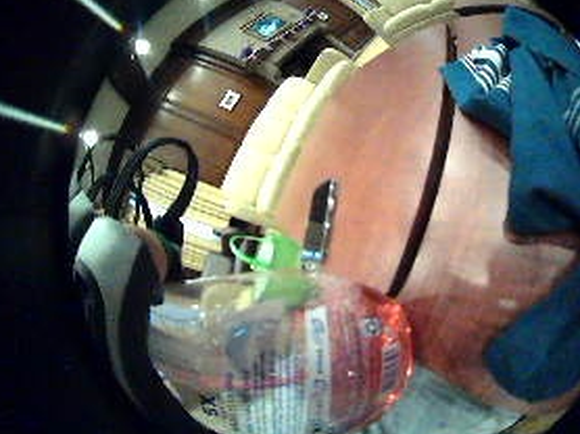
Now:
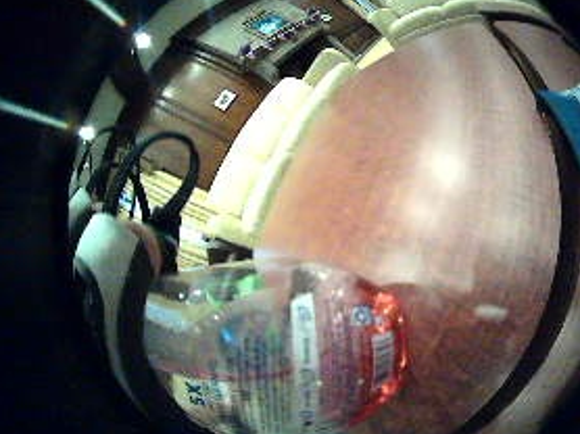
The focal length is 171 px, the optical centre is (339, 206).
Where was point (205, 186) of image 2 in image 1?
[216, 183]
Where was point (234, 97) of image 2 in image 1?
[239, 97]
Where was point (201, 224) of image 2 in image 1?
[211, 217]
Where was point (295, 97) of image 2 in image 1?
[298, 95]
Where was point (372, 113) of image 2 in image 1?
[361, 102]
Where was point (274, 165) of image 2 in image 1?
[285, 154]
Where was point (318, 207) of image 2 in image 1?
[327, 162]
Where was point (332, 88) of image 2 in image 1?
[333, 86]
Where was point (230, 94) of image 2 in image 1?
[235, 95]
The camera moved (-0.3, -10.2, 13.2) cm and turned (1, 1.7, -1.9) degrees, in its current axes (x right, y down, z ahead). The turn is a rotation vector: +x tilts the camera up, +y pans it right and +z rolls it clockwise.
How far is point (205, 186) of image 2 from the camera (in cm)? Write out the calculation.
Same point in image 1: (216, 183)
Lens distortion: too large to triangulate
Estimated depth ≈ 215.9 cm
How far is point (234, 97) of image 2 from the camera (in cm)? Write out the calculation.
Same point in image 1: (239, 97)
Lens distortion: too large to triangulate
Estimated depth ≈ 201.4 cm
